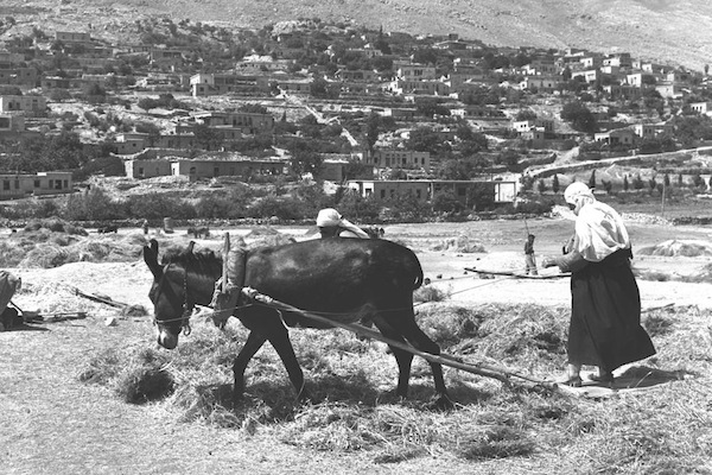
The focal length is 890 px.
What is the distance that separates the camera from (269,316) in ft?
23.6

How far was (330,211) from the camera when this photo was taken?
325 inches

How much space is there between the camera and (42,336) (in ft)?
34.7

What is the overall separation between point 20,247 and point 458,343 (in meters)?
21.7

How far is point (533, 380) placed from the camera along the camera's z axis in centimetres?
696

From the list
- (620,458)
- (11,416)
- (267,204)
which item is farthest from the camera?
(267,204)

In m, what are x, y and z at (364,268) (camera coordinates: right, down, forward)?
(0.07, 0.25, 7.17)

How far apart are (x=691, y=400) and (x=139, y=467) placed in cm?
403

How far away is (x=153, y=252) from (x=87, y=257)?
59.3 feet

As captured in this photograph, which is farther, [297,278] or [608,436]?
[297,278]

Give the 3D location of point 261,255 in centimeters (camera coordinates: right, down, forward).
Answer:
(-78, 15, 740)

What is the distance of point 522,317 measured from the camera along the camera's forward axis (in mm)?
9898

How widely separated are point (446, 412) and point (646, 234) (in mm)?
50267

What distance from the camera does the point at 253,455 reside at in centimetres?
625

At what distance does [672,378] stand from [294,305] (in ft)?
10.7

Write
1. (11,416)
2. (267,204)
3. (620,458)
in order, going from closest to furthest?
(620,458), (11,416), (267,204)

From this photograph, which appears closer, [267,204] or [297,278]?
[297,278]

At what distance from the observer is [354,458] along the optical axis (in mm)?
6145

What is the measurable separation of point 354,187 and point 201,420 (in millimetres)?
71949

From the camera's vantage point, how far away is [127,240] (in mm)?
31547

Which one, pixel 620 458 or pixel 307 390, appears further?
pixel 307 390

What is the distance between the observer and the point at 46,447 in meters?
6.43

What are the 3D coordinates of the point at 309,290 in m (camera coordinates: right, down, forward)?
(-0.38, 0.43, 7.22)
